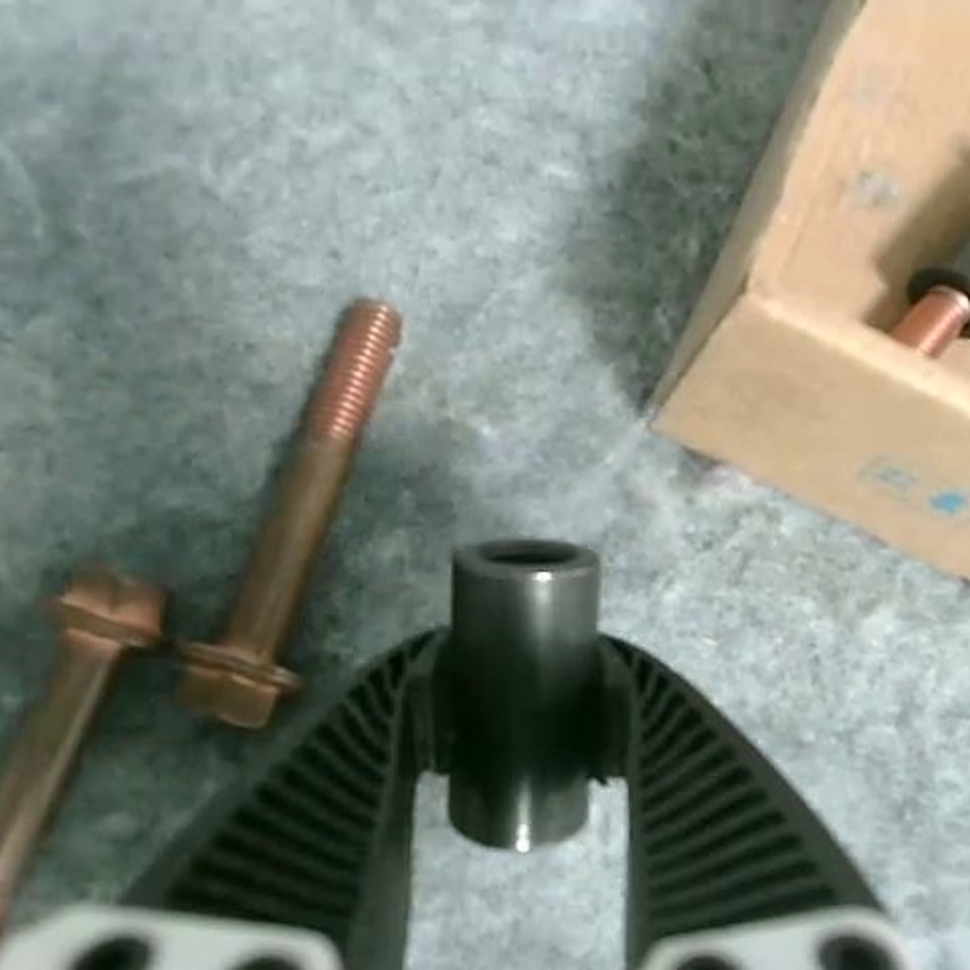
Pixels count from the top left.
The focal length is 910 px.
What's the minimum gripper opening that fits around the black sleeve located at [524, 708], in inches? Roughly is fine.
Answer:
Around 1 inch across.
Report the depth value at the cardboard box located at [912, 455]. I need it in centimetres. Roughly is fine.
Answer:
I'd estimate 13 centimetres.
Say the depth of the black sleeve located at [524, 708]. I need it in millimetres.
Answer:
Depth: 110 millimetres.
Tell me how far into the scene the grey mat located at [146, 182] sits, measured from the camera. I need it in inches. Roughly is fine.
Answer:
It's roughly 6 inches from the lens.
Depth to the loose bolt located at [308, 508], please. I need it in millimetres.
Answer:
Looks like 145 millimetres.
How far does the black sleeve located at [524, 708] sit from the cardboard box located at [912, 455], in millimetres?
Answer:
It comes to 68 millimetres.
